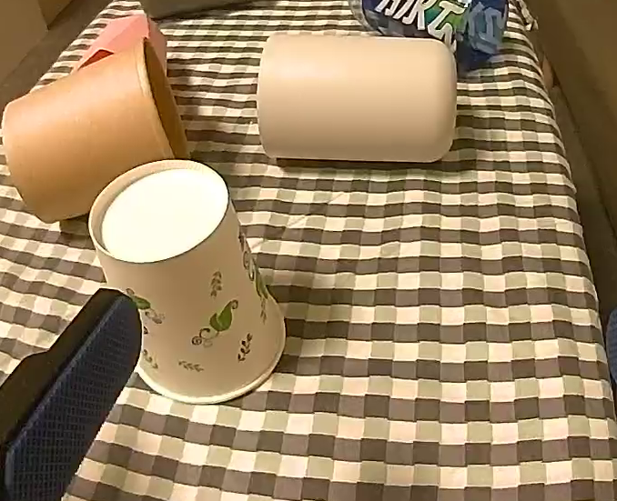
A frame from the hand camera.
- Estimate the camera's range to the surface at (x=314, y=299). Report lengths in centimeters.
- 25.7 cm.
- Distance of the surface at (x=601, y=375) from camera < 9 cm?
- No.
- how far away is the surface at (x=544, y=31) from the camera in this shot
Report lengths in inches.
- 36.5 in.
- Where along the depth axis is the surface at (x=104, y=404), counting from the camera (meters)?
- 0.095 m.
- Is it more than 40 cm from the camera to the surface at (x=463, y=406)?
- No.
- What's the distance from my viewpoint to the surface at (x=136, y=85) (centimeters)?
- 24.7 cm.
